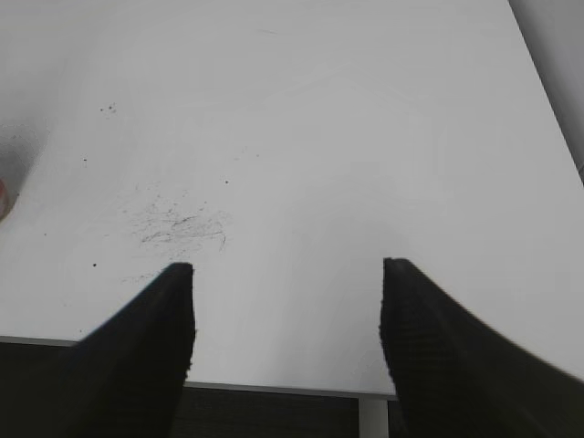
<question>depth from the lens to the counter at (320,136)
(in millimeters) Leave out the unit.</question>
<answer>485</answer>
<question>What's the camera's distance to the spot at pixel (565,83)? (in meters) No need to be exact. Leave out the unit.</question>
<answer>0.55</answer>
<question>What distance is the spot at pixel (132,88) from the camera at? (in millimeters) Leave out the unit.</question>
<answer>528</answer>
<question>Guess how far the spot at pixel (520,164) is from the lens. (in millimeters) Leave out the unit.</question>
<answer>465</answer>
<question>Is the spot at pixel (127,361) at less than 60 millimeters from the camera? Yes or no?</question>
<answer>No.</answer>
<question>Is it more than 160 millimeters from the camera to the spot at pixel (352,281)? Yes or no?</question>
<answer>Yes.</answer>
